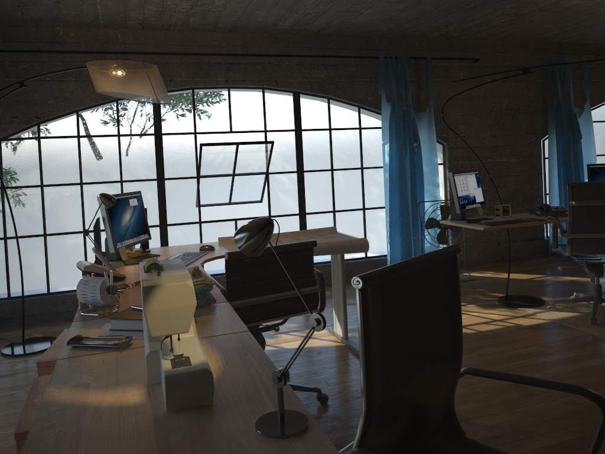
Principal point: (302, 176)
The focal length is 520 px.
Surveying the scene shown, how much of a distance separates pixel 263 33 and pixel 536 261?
3.94m

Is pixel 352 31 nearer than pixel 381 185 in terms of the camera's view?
Yes

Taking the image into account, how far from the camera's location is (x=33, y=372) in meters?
3.33

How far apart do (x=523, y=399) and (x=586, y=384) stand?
0.42 metres

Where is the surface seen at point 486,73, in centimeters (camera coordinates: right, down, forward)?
(206, -115, 584)

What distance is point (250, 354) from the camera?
1409mm

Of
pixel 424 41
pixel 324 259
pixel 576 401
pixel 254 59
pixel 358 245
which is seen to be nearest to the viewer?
pixel 576 401

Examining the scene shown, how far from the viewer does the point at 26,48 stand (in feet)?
14.4

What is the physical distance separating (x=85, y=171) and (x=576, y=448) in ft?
64.7

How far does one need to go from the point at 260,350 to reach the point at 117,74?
74.3 inches

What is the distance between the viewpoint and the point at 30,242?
18873 mm

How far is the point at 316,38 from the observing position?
521 centimetres

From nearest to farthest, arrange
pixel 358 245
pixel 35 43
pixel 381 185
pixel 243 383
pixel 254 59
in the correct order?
pixel 243 383
pixel 358 245
pixel 35 43
pixel 254 59
pixel 381 185

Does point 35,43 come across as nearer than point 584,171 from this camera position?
Yes

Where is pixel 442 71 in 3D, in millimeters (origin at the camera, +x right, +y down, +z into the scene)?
(1524, -1134, 5663)

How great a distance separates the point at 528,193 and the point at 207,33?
3992 mm

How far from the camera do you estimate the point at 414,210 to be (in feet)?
17.3

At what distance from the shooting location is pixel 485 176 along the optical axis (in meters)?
5.85

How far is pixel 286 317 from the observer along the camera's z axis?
255 cm

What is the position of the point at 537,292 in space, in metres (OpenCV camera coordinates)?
(2.07, 1.03, 4.61)

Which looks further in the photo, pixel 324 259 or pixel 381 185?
pixel 324 259

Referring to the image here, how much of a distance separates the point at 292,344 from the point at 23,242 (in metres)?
18.3

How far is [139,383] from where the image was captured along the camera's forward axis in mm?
1257
